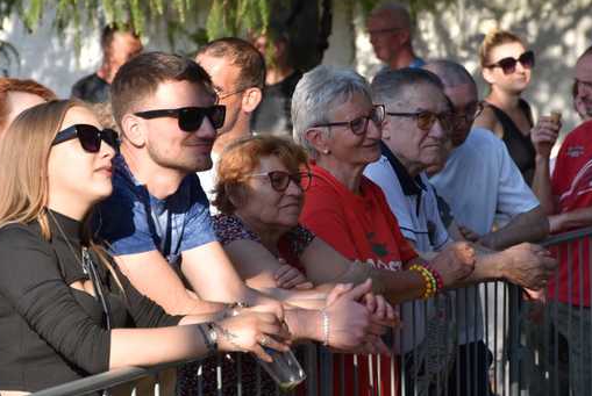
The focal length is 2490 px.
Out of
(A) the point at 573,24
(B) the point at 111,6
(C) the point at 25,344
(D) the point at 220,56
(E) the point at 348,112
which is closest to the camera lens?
(C) the point at 25,344

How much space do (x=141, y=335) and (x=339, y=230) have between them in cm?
244

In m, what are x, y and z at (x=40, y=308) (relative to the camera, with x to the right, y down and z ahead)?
(-0.60, 0.26, 5.80)

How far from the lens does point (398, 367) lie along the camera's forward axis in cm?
801

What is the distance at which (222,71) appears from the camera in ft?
33.0

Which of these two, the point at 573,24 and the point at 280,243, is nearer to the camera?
the point at 280,243

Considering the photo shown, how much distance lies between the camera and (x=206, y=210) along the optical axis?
7.28 m

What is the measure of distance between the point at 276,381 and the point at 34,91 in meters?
2.56

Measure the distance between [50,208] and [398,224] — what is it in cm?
294

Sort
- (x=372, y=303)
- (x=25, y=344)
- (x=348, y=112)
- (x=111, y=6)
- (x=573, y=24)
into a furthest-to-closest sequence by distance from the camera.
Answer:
(x=573, y=24) > (x=111, y=6) > (x=348, y=112) > (x=372, y=303) > (x=25, y=344)

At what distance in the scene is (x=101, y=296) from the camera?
242 inches

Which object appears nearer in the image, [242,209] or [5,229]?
[5,229]

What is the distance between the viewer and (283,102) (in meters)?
14.5

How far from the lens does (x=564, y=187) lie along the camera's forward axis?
1202cm

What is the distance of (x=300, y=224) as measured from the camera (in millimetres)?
8174

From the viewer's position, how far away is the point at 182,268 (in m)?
7.25

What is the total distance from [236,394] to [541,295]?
313cm

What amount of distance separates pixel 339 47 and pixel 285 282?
12329 mm

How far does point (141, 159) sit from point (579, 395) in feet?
11.8

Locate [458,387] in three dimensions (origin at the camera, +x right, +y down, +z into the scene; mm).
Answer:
(556, 647, 8512)

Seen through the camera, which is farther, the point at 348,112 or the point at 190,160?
the point at 348,112

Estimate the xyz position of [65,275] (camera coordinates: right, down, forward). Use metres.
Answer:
(-0.56, 0.19, 6.04)

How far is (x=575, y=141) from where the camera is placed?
39.6 feet
